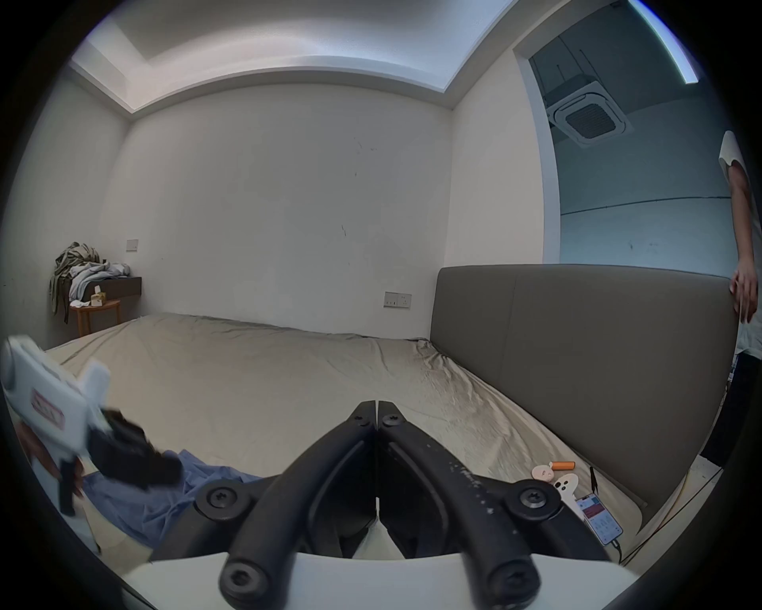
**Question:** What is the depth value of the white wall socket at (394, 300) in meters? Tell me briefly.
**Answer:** Somewhere near 1.460 metres.

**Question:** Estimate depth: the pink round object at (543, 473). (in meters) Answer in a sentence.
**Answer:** That's 0.325 metres.

